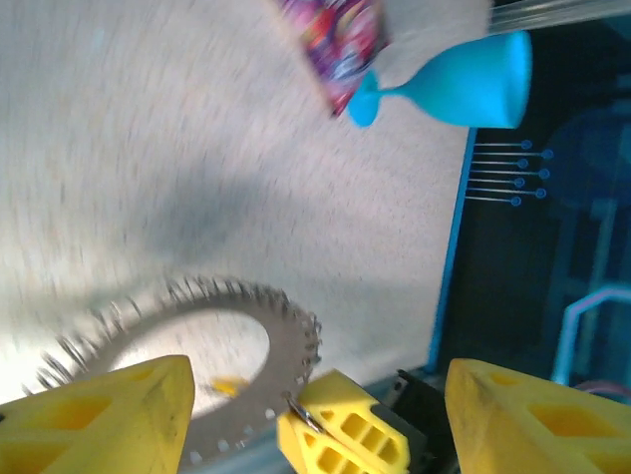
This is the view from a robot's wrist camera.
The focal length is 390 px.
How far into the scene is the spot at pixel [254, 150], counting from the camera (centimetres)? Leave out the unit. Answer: 34
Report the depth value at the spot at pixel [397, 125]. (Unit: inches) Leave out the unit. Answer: 21
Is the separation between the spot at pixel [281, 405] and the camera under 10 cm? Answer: no
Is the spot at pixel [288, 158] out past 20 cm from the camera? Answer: yes
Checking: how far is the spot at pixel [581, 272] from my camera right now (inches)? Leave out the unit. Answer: 26
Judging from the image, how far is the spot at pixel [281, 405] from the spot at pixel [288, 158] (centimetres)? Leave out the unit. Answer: 25
